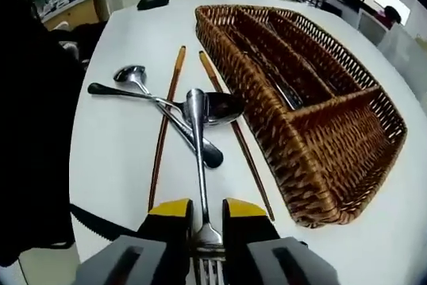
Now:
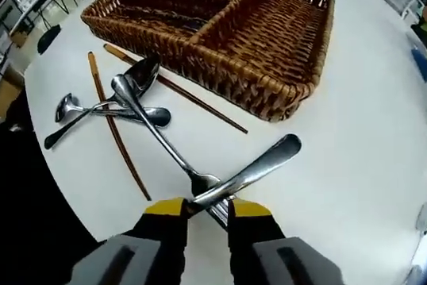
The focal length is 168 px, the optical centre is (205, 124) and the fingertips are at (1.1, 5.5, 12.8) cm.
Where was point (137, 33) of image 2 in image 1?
[241, 69]
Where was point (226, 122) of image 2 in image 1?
[263, 200]
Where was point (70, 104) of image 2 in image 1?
[137, 76]
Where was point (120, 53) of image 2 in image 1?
[211, 70]
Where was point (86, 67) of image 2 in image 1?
[172, 57]
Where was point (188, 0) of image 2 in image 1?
[296, 68]
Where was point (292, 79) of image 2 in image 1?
[336, 199]
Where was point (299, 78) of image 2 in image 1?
[341, 200]
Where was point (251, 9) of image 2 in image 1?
[339, 112]
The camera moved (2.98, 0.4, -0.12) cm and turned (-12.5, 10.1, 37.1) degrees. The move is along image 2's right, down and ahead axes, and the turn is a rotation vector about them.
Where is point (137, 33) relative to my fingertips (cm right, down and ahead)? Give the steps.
In image 1: (241, 69)
Lens distortion: too large to triangulate
Depth ≈ 14.1 cm
Right of the camera ≈ -6.8 cm
Down from the camera ≈ -9.2 cm
Offset = (right, down, depth) - fingertips = (-6.8, -9.2, 14.1) - (1.1, 5.5, 12.8) = (-7.9, -14.7, 1.3) cm
Between the fingers? no
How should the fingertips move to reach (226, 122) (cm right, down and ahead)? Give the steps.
In image 1: (263, 200)
Lens distortion: too large to triangulate
Depth ≈ 15.0 cm
Right of the camera = (x - centre x) × depth / focal length = (226 - 205) × 15.0 / 168 = 1.9 cm
Down from the camera = (y - centre y) × depth / focal length = (122 - 124) × 15.0 / 168 = -0.2 cm
Offset = (right, down, depth) - fingertips = (1.9, -0.2, 15.0) - (1.1, 5.5, 12.8) = (0.8, -5.7, 2.2) cm
Between the fingers? no
